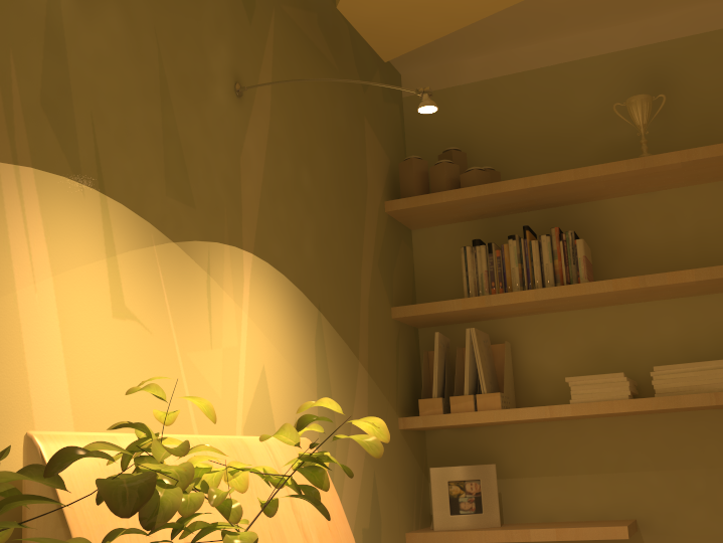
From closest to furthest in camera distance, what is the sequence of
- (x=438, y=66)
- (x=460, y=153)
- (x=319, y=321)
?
(x=319, y=321)
(x=460, y=153)
(x=438, y=66)

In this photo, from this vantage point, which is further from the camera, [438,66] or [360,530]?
[438,66]

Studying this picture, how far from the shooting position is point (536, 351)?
130 inches

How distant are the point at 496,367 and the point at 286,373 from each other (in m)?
1.16

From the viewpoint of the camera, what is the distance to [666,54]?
10.9 ft

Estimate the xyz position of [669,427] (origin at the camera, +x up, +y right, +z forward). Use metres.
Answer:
(-0.55, 1.08, 3.08)

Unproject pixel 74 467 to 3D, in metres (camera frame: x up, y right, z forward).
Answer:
(-0.32, -0.46, 1.44)

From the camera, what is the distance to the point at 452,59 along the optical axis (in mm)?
3624

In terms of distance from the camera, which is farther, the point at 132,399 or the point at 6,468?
the point at 132,399

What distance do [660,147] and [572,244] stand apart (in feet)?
1.77

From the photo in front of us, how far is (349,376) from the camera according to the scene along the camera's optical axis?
110 inches

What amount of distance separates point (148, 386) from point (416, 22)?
1918 millimetres

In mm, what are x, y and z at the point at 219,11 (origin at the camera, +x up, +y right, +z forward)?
(662, -362, 2318)

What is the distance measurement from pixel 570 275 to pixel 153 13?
1.70 m

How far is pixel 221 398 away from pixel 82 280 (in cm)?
52

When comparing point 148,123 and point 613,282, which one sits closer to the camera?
point 148,123

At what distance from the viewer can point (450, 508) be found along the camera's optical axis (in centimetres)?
309

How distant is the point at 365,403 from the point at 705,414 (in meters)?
1.19

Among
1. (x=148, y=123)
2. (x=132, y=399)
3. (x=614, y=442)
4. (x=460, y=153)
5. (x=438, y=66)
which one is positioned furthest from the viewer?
(x=438, y=66)

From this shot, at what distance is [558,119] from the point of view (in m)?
3.44

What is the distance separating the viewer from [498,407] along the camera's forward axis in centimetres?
305

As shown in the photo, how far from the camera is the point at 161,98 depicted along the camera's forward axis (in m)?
2.00

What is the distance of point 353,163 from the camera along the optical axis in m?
3.07
